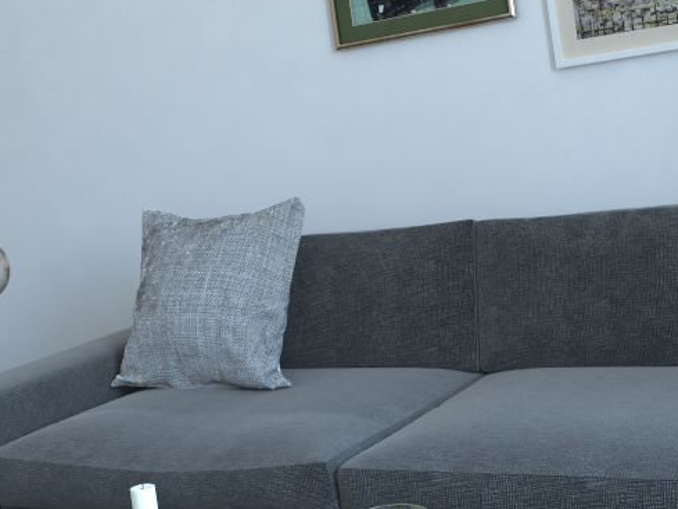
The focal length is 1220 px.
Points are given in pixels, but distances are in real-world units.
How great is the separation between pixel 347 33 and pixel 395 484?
1610 millimetres

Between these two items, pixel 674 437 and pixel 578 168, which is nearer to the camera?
pixel 674 437

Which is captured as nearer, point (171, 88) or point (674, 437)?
point (674, 437)

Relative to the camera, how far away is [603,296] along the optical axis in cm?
285

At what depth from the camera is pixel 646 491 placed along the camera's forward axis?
6.88 feet

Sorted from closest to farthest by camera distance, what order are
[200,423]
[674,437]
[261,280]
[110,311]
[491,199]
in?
[674,437]
[200,423]
[261,280]
[491,199]
[110,311]

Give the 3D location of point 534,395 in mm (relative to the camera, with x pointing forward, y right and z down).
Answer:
(2599, 404, 290)

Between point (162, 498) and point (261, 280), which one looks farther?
point (261, 280)

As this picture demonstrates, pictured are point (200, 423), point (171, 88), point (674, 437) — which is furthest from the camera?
point (171, 88)

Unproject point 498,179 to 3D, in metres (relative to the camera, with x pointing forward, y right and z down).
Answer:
(3.39, 0.44, -0.21)

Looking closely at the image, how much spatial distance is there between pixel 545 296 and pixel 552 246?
12 cm

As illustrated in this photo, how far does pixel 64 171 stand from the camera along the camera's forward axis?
4.15m

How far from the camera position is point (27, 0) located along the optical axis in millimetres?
4108

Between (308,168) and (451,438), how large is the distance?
1.47 meters

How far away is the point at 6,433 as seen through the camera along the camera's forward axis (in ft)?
9.66

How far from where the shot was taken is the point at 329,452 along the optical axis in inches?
96.4

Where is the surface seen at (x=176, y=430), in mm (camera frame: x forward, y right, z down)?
(2782, -367, 395)

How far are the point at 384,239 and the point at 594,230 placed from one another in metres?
0.56

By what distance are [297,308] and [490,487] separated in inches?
44.3

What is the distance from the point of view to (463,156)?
3.43 metres

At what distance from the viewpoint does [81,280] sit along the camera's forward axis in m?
4.19

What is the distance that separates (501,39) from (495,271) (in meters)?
0.70

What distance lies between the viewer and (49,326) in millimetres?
4295
